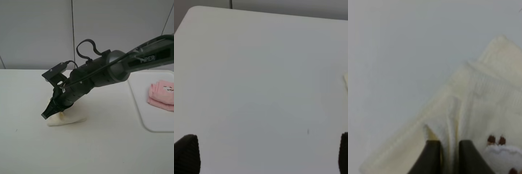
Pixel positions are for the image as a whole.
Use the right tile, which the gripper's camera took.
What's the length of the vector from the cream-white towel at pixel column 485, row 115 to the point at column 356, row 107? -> Best guess: 93 millimeters.
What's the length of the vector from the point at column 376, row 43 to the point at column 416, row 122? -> Best guess: 69 millimeters.
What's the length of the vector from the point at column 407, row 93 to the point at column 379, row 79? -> Best guess: 24 millimeters.
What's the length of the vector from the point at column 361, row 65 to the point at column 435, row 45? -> Best guess: 59 millimeters.
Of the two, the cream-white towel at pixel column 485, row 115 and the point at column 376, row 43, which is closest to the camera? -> That's the cream-white towel at pixel column 485, row 115.
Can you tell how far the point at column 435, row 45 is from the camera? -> Its depth is about 193 millimeters.
